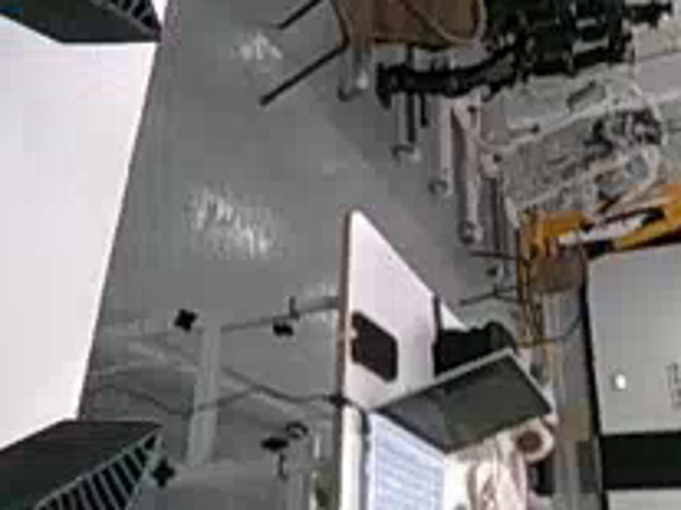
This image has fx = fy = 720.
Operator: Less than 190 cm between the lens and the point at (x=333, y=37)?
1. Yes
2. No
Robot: 2
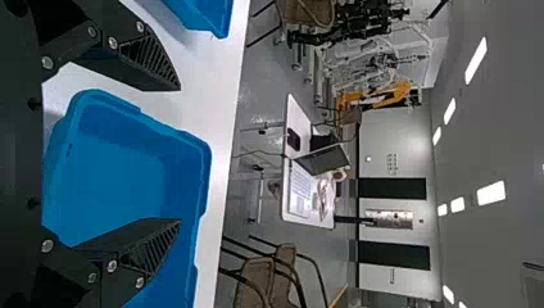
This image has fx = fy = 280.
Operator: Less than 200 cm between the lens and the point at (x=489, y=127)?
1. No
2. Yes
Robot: 1
